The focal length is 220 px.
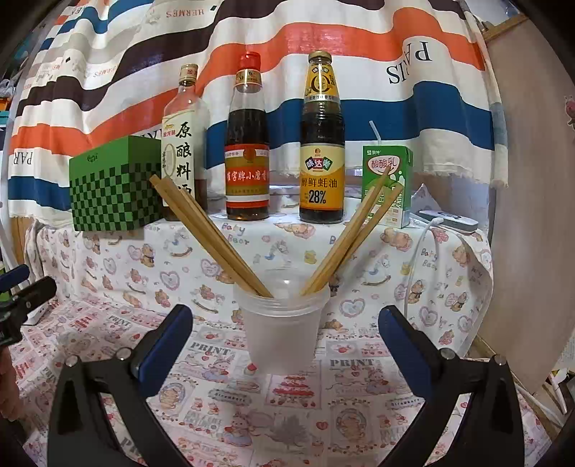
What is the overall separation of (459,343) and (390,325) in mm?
338

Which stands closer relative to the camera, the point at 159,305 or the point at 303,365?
the point at 303,365

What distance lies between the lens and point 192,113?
0.25 meters

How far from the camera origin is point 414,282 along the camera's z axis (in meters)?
0.27

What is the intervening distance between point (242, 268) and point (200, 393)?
0.452 ft

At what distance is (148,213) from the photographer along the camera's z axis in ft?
0.91

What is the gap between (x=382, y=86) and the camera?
25.0 cm

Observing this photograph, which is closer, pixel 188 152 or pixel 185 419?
pixel 185 419

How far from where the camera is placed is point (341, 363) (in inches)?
8.69

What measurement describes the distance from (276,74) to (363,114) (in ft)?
0.47

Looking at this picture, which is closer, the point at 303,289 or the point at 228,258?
the point at 228,258

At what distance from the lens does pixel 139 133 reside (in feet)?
1.08

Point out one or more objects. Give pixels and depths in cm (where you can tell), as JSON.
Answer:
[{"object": "green drink carton", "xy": [386, 185]}, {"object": "white cable", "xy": [413, 262]}, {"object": "frosted plastic cup", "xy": [284, 329], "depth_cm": 18.3}]

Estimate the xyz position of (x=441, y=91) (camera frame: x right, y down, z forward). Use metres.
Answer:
(0.181, -0.176, 0.160)

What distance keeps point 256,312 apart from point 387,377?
0.16 meters

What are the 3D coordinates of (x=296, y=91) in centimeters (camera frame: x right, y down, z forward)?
(1.5, -20.9, 25.2)

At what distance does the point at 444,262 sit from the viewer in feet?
0.79

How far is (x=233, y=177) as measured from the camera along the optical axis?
0.27 metres
